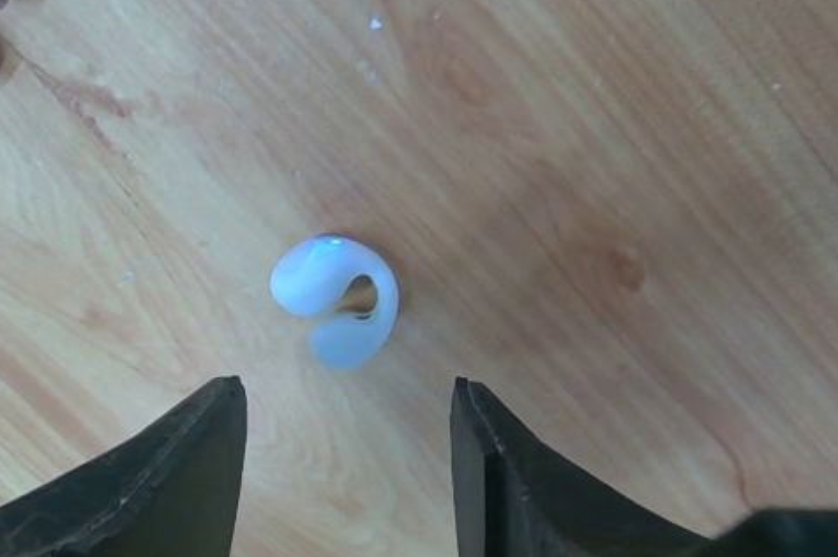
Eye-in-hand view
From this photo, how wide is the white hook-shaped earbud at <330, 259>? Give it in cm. 1.8
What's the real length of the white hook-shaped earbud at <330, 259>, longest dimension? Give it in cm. 2.7
